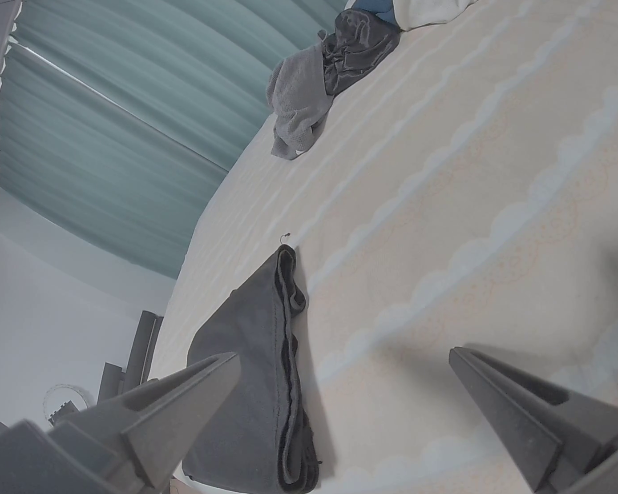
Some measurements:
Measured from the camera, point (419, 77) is 8 in away.
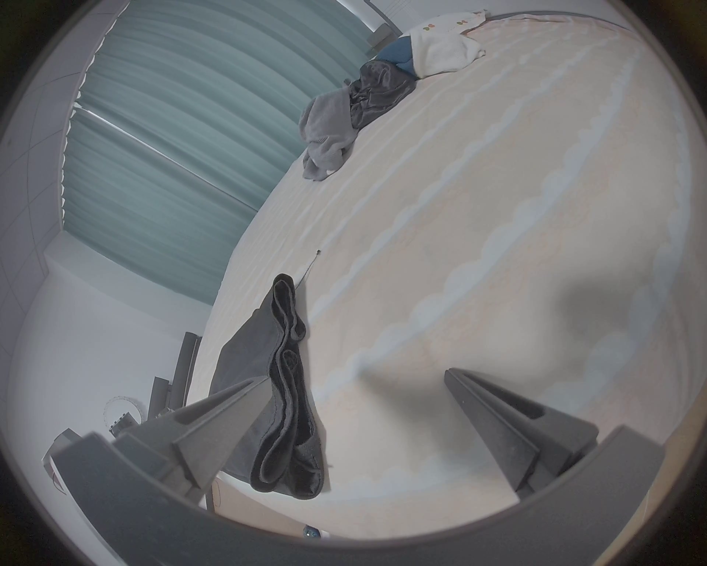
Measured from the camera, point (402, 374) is 4 in away.
